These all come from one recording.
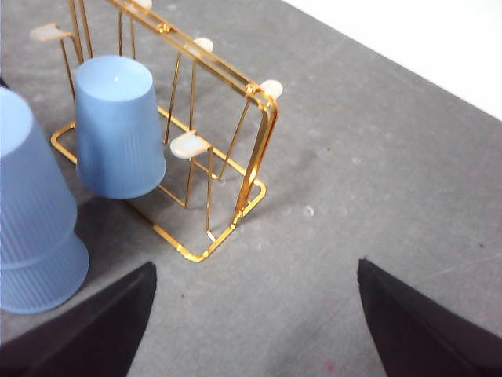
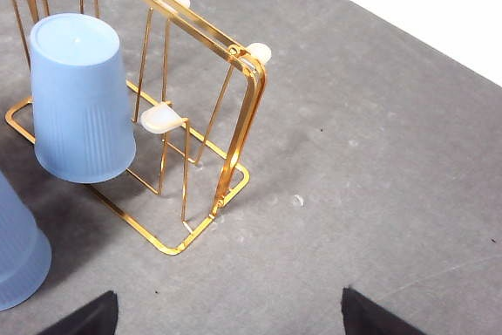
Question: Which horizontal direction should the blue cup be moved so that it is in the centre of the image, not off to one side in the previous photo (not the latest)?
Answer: right

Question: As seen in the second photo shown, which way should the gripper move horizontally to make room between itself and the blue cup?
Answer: right

